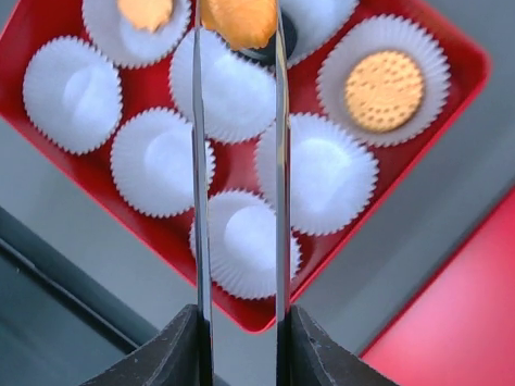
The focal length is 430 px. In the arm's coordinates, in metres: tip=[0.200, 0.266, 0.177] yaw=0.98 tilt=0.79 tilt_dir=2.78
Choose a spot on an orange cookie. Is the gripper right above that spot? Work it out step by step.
Orange cookie: pixel (385, 85)
Spot straight below the gripper: (292, 265)
Gap right in the picture ≈ 0.054 m
Gap up in the picture ≈ 0.115 m
Picture right, in the arm's axes = (cos(yaw), sin(yaw)) = (cos(0.98), sin(0.98)) = (0.557, 0.830)
Picture up, in the arm's axes = (-sin(yaw), cos(yaw)) = (-0.830, 0.557)
Move = gap right * picture right + gap up * picture up = 0.054 * (0.557, 0.830) + 0.115 * (-0.830, 0.557) = (-0.065, 0.109) m
New position = tip + move = (0.200, 0.266) + (-0.065, 0.109) = (0.135, 0.375) m
Length of the move = sqrt((-0.065)^2 + 0.109^2) = 0.127 m
Lined up (within 0.02 m)? 0.127 >= 0.02, so no
